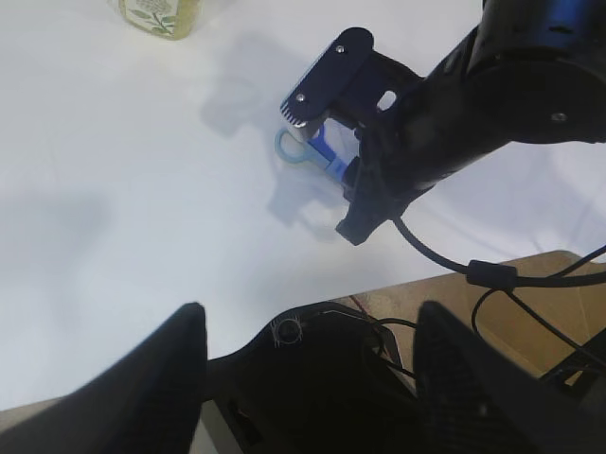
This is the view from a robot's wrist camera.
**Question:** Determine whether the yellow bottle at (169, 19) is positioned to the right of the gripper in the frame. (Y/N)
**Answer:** N.

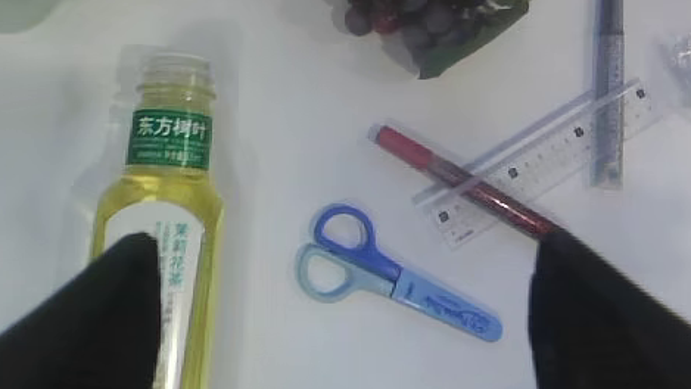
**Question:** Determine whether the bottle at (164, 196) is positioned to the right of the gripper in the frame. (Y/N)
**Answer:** N.

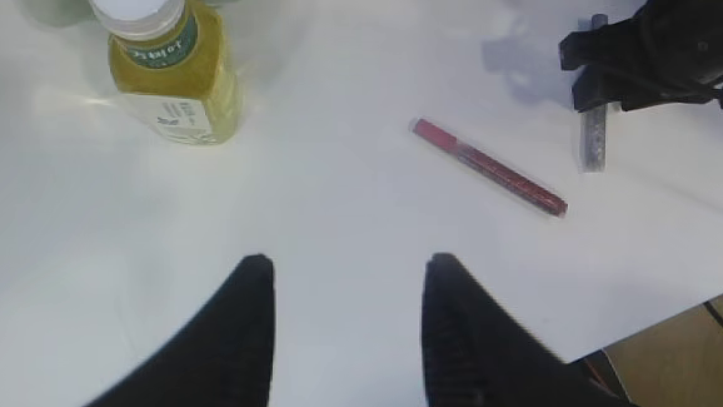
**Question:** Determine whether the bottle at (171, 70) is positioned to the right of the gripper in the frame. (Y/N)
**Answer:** N.

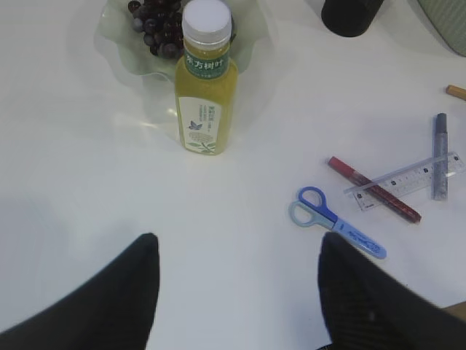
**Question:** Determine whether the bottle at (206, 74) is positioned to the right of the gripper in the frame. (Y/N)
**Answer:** N.

